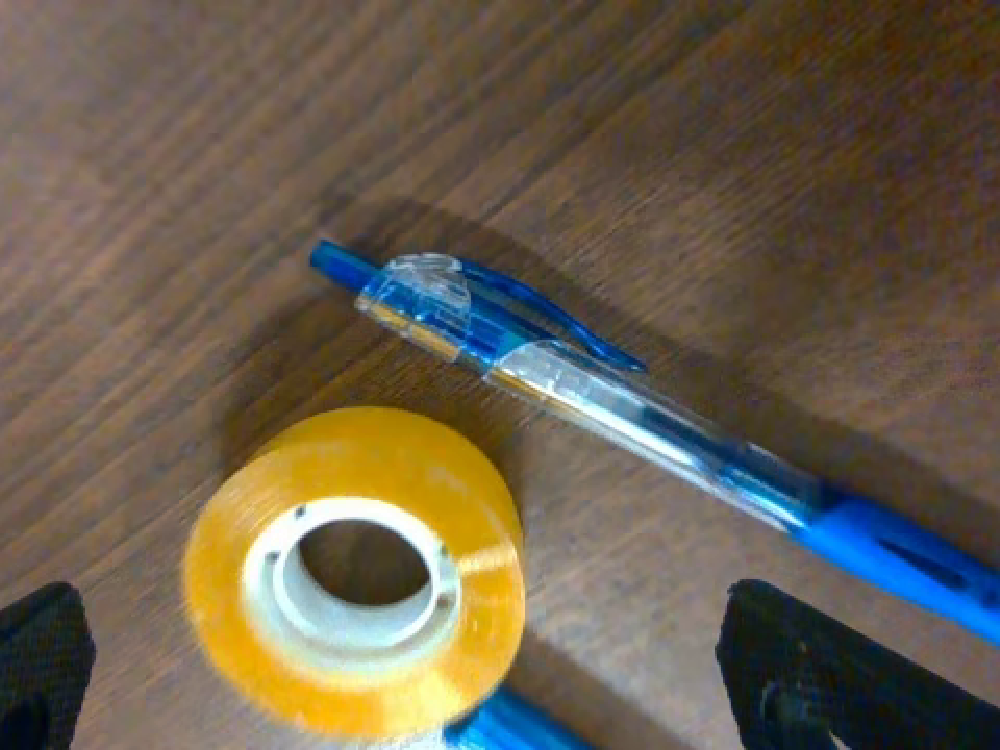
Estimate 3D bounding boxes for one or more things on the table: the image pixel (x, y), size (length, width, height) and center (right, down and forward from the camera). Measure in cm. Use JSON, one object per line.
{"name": "yellow tape roll", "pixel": [315, 661], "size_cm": [5.4, 5.3, 2.1], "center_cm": [-2.4, 3.3, 11.6]}

